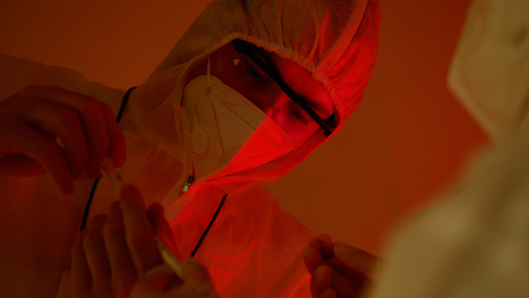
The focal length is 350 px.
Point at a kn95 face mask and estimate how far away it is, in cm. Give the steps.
Location: (228, 130)
Opposite edges: (183, 91), (266, 162)
Span in the image = √((266 - 183)² + (162 - 91)²) = 109 px
Actual span ≈ 11.7 cm
Distance = focal length · actual span / span in the image = 350 · 11.7 / 109 = 37.6 cm
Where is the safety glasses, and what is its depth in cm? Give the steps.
Location: (283, 86)
Opposite edges: (235, 39), (332, 131)
Span in the image = √((332 - 235)² + (131 - 39)²) = 134 px
Actual span ≈ 14.3 cm
Distance = focal length · actual span / span in the image = 350 · 14.3 / 134 = 37.4 cm
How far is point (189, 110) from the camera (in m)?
0.391
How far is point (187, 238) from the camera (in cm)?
40.0
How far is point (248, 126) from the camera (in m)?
0.376
